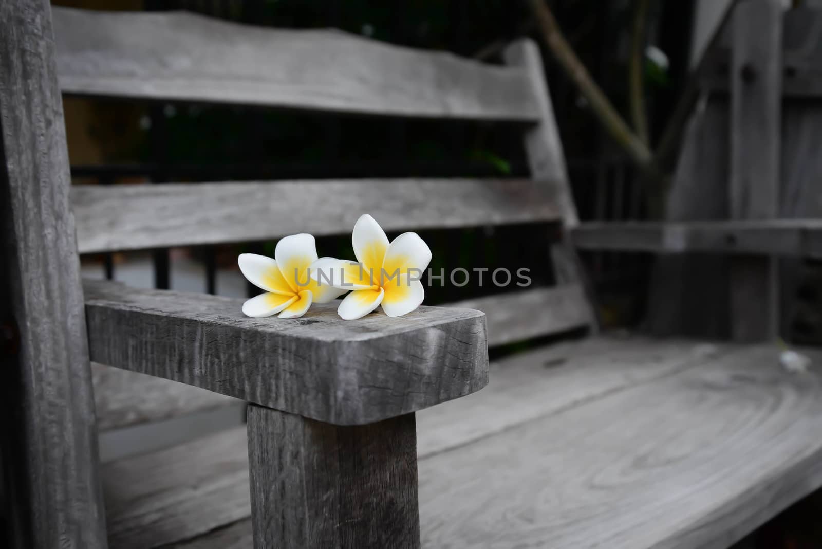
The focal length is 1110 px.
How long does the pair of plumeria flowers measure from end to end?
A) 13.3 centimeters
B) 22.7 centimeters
A) 13.3 centimeters
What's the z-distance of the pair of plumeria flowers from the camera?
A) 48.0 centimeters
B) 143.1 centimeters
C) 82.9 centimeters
C) 82.9 centimeters
